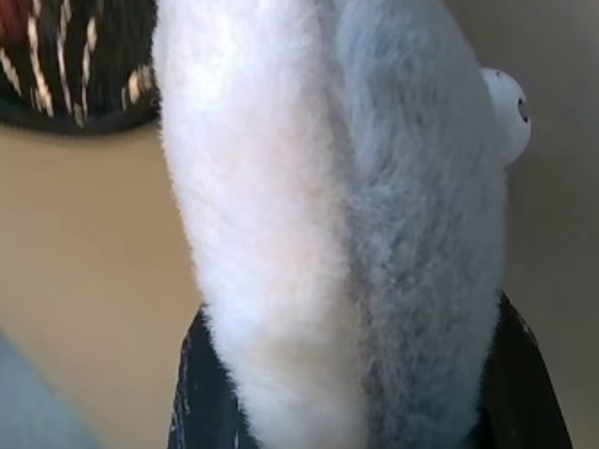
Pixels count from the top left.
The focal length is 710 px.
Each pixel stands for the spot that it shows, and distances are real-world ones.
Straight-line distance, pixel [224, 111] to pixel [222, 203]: 9 millimeters.
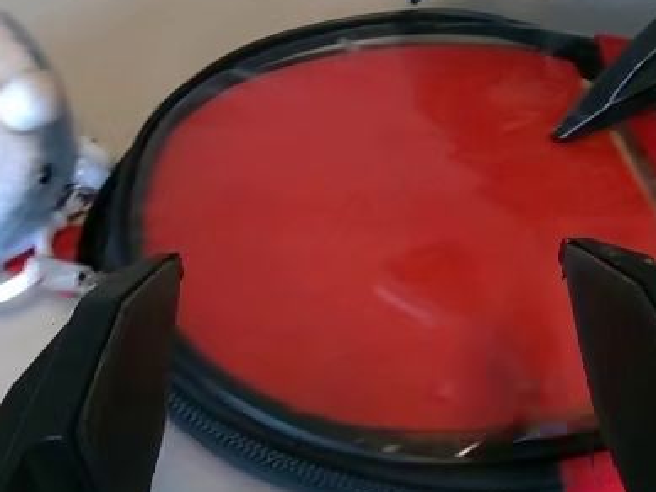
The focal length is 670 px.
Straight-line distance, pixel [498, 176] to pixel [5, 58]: 148 millimeters.
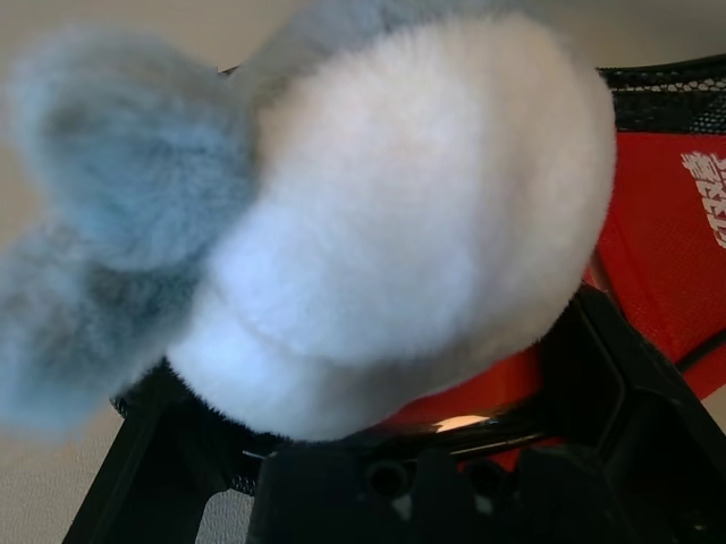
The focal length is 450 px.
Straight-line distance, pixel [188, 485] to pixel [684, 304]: 122 millimeters.
